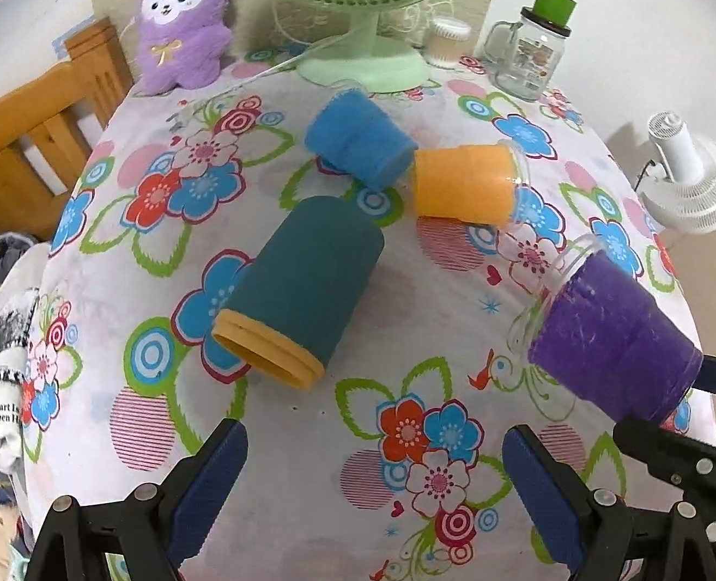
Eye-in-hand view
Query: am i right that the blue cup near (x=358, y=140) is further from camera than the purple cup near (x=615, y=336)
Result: Yes
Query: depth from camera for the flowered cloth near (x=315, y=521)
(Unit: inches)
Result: Around 6.5 inches
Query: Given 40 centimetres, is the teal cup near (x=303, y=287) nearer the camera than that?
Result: Yes
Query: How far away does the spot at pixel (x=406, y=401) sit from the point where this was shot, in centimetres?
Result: Around 20.4 centimetres
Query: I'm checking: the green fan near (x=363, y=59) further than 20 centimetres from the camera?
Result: Yes
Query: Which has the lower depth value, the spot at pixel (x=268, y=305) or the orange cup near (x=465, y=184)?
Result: The spot at pixel (x=268, y=305)
